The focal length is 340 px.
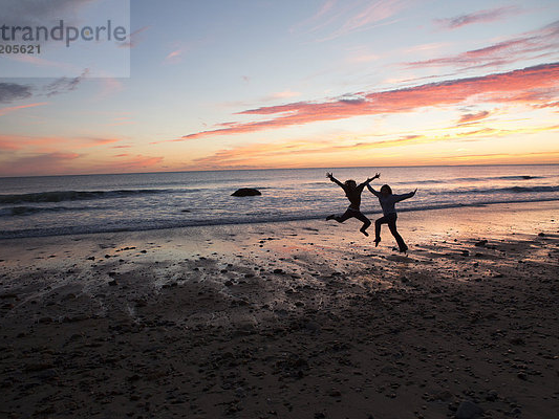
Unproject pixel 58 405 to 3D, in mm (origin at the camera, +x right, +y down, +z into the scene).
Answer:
(-2449, 2181, 3854)

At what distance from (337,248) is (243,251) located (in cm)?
316

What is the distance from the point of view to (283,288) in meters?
7.76

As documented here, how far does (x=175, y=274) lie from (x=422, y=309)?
19.9 ft

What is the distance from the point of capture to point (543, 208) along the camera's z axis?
21660 mm

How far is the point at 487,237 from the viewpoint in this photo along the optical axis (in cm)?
1297

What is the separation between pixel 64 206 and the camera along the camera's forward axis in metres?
30.3

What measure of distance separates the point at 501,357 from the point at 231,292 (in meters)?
5.06

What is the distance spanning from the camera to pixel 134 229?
55.7ft

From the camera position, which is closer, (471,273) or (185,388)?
(185,388)

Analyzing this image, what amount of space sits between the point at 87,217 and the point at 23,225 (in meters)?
3.77

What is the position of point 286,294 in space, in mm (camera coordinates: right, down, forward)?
(160, 1827, 7321)

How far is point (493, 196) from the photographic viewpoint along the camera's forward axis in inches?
1315

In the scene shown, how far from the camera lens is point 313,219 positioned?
1965 centimetres

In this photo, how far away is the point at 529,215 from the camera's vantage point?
62.1 ft

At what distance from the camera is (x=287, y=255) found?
10.9 metres

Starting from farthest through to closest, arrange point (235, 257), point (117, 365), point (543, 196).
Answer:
point (543, 196)
point (235, 257)
point (117, 365)

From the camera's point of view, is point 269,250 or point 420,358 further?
point 269,250

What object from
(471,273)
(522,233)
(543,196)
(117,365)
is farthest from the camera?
(543,196)

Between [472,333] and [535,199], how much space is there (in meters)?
28.8

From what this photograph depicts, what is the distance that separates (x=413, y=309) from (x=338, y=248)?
5.40 metres

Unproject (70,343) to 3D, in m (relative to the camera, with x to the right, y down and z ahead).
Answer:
(-3.22, 2.07, 5.37)

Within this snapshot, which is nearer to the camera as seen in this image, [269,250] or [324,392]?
[324,392]
